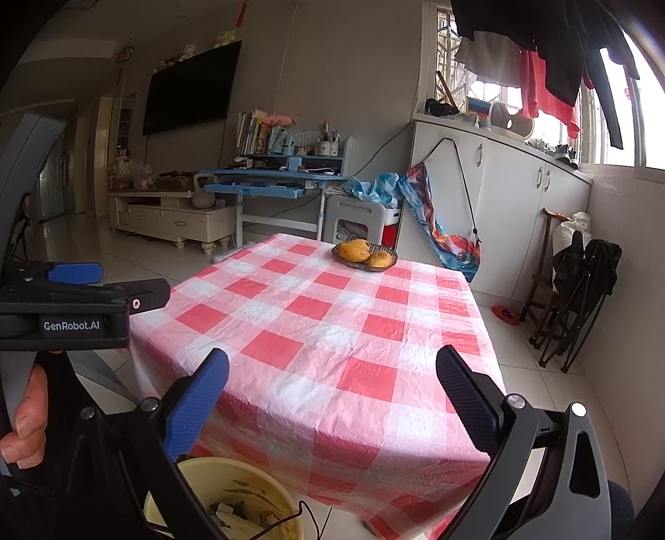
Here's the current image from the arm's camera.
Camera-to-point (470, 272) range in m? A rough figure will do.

Approximately 1.2 metres

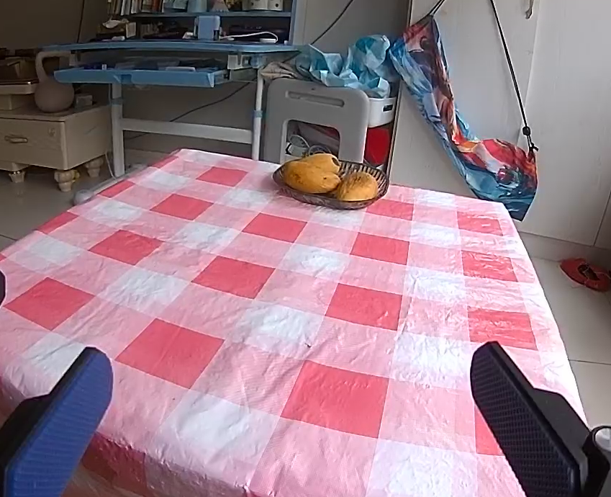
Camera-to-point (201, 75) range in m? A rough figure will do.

Approximately 1.1 metres

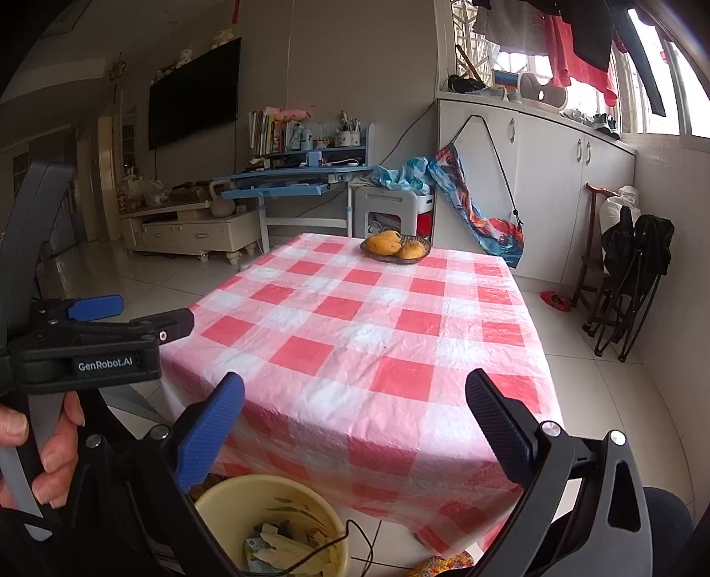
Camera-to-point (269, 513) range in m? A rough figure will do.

Approximately 0.4 metres

